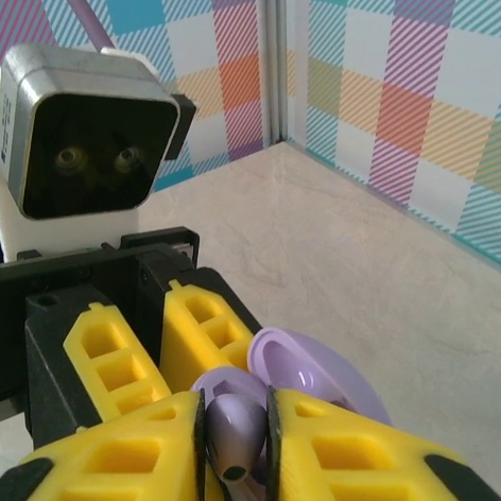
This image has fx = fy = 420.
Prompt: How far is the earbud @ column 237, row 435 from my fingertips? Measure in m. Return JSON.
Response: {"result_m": 0.011}

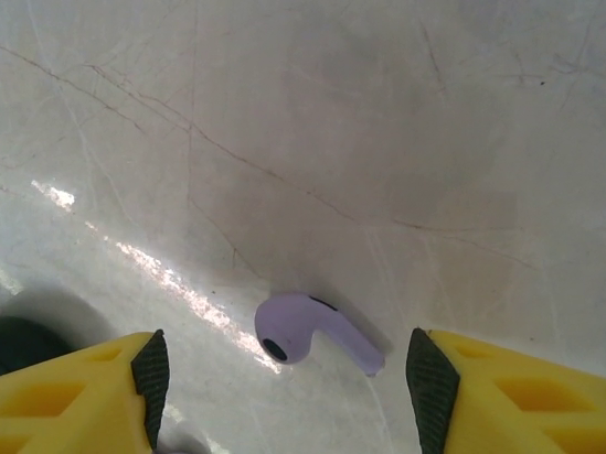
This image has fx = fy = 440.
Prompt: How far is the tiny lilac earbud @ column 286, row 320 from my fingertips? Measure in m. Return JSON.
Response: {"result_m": 0.013}

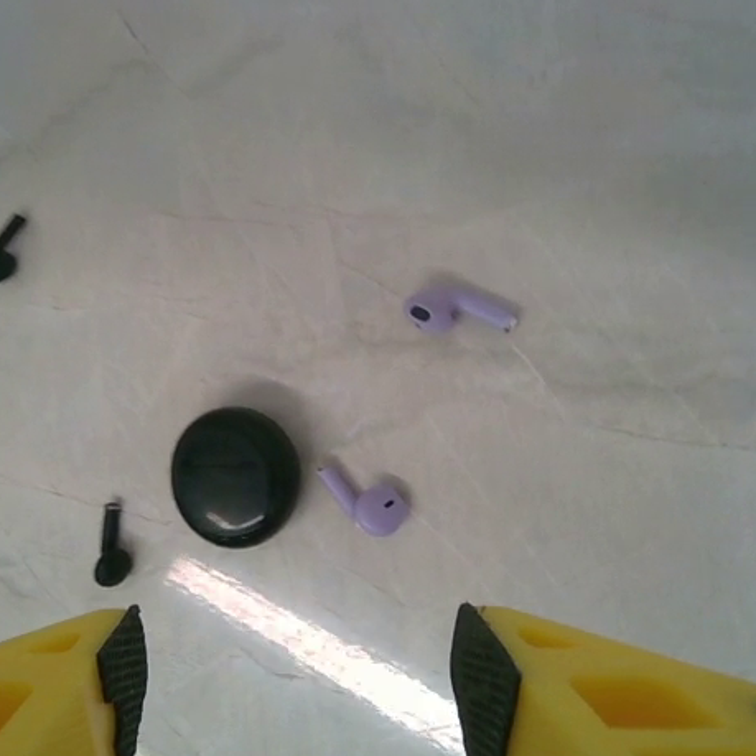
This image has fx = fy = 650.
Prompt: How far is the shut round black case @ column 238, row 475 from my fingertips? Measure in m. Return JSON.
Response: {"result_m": 0.127}

